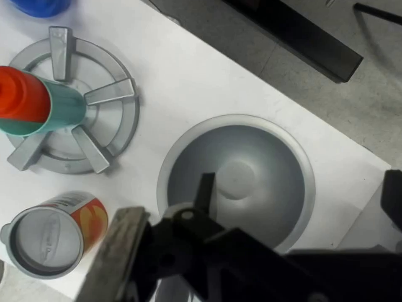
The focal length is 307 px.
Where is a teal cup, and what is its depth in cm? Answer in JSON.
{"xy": [68, 103], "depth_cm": 27.0}
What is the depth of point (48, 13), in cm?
29.0
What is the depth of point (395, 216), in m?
0.149
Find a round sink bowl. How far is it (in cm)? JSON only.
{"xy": [270, 181], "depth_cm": 34.4}
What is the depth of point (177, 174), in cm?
32.0
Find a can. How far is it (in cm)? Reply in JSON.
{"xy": [47, 238], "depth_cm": 27.5}
